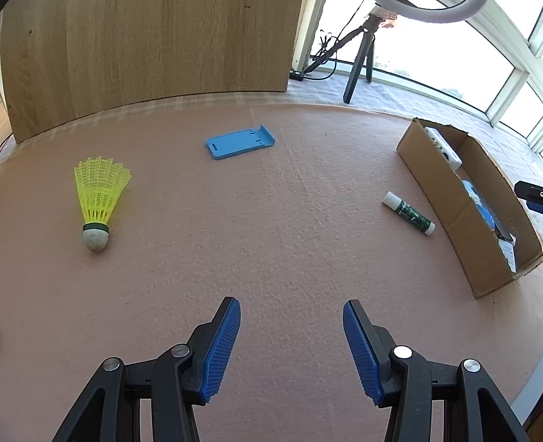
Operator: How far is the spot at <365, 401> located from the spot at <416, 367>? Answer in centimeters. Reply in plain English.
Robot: The 3D distance between the spot at <365, 401> and the spot at <416, 367> comes to 13.3 cm.
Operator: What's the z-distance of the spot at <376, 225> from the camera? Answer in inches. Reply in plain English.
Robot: The spot at <376, 225> sits 9.8 in from the camera.
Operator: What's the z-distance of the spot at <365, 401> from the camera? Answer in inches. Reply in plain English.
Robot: From the viewpoint of this photo, the spot at <365, 401> is 5.7 in away.
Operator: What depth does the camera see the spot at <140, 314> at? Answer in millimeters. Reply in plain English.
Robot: The range from the camera to the spot at <140, 314> is 167 mm.
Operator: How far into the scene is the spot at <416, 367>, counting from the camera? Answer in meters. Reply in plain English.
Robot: Relative to the camera, the spot at <416, 367> sits at a depth of 0.058 m.
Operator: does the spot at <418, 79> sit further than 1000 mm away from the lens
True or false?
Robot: False.
